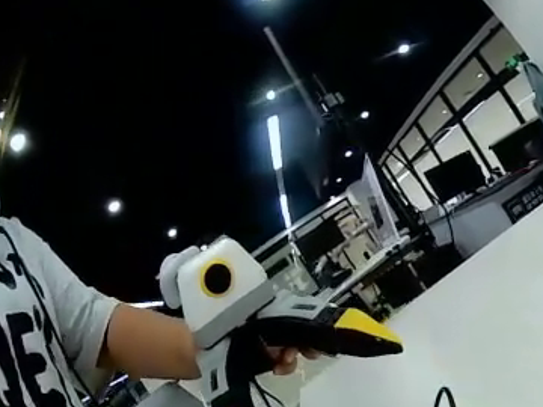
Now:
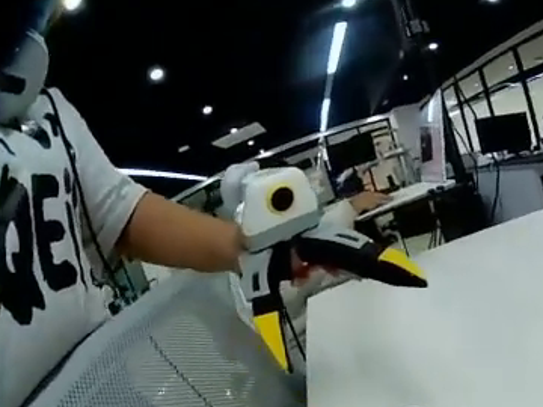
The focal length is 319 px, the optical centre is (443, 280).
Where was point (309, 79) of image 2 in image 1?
[261, 177]
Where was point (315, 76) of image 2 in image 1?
[265, 174]
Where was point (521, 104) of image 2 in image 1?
[463, 144]
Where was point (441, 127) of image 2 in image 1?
[379, 189]
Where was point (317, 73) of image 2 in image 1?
[266, 170]
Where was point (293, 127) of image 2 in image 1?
[260, 230]
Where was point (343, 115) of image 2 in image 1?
[303, 206]
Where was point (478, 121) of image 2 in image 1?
[428, 173]
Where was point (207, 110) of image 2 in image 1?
[172, 233]
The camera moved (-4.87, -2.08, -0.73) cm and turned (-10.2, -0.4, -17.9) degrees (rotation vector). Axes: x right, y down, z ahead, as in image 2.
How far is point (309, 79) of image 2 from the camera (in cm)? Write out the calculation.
Same point in image 1: (261, 177)
Lens distortion: too large to triangulate
Estimated depth ≈ 313.6 cm
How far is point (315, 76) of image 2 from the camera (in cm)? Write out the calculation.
Same point in image 1: (265, 174)
Lens distortion: too large to triangulate
Estimated depth ≈ 312.5 cm
